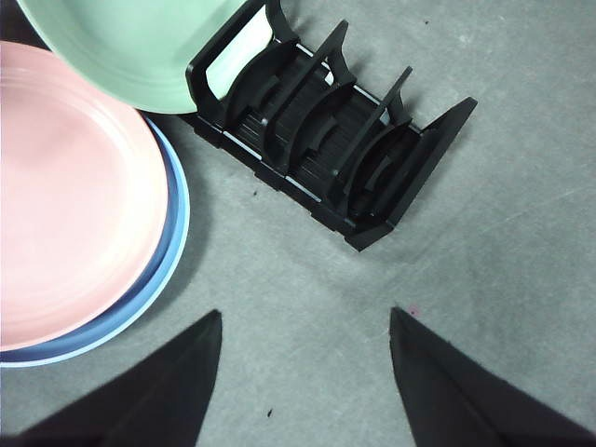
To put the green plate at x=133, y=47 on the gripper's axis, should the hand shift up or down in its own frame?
For pointing at the green plate at x=133, y=47, the required vertical shift in the tool frame is up.
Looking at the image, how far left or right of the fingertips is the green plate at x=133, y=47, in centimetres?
The horizontal offset in the image from the tool tip to the green plate at x=133, y=47 is 12.2 centimetres left.
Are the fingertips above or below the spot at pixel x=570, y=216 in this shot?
The fingertips appear below the spot at pixel x=570, y=216 in the shot.
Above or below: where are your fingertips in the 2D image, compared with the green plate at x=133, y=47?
The fingertips appear below the green plate at x=133, y=47 in the 2D image.
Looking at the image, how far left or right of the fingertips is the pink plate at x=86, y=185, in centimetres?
The horizontal offset in the image from the tool tip to the pink plate at x=86, y=185 is 16.3 centimetres left.
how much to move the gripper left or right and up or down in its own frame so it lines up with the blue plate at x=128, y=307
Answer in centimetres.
Aligning the claw with the blue plate at x=128, y=307 in the tool frame takes 11.9 centimetres left and 8.4 centimetres down.
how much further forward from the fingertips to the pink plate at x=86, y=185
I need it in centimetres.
Along where the gripper points, the separation between its tips and the pink plate at x=86, y=185 is 19.8 centimetres.
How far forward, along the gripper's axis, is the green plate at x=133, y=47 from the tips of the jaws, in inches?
Only counting the approach direction, the green plate at x=133, y=47 is forward of the fingertip plane by 8.6 inches.
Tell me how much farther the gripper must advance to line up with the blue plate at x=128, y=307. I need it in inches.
Only counting the approach direction, the blue plate at x=128, y=307 is forward of the fingertip plane by 5.5 inches.
